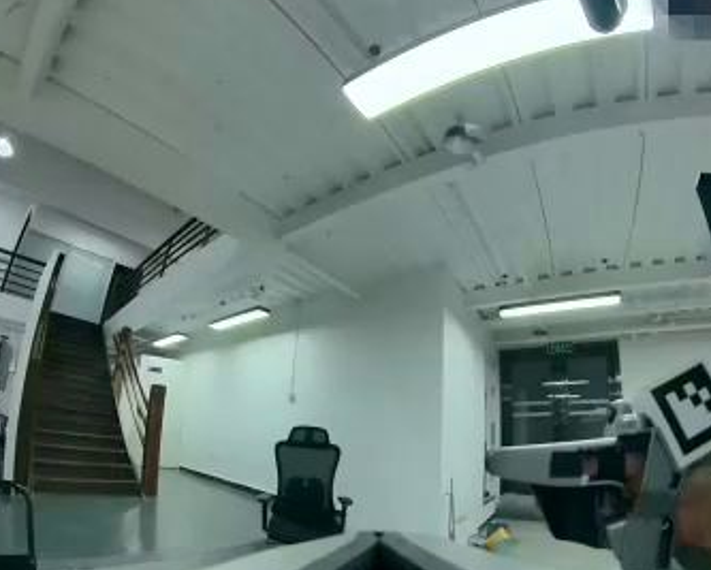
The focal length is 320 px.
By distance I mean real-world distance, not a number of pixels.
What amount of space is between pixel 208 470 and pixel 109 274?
6400mm

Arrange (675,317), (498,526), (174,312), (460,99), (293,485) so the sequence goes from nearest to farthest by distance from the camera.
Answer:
1. (460,99)
2. (293,485)
3. (498,526)
4. (675,317)
5. (174,312)

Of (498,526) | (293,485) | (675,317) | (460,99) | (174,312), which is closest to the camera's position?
(460,99)

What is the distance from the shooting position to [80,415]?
332.2 cm

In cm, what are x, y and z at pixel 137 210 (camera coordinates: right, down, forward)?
(-487.3, -190.1, 682.7)

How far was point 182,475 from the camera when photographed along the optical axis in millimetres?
4308

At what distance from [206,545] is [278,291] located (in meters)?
2.96

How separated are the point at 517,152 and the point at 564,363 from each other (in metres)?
3.97

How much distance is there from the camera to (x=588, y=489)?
177 millimetres

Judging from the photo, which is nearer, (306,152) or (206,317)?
(306,152)

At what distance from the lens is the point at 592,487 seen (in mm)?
174

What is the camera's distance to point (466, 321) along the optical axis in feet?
11.80

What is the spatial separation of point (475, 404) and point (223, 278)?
317.0cm

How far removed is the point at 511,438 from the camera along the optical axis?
4.26 meters

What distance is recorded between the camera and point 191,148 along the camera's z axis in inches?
83.12

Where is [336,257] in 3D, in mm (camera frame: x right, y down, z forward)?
(-191, -280, 3291)

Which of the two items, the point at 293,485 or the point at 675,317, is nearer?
the point at 293,485

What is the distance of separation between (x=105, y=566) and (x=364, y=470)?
2279mm

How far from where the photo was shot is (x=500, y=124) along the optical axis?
1.79 m

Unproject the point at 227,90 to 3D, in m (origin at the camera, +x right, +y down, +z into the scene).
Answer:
(-0.710, -1.119, 1.739)

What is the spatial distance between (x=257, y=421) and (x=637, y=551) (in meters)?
4.39

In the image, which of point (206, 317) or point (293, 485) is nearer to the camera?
point (293, 485)

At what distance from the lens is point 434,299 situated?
3.10m
